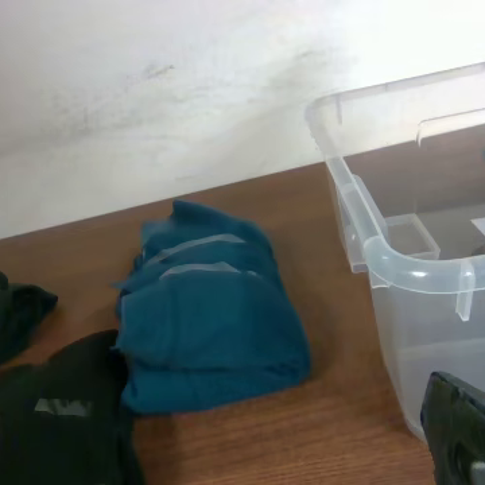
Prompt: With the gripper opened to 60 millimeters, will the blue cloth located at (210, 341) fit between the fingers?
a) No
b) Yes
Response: a)

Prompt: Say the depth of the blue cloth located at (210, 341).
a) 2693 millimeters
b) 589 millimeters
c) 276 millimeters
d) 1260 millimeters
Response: c)

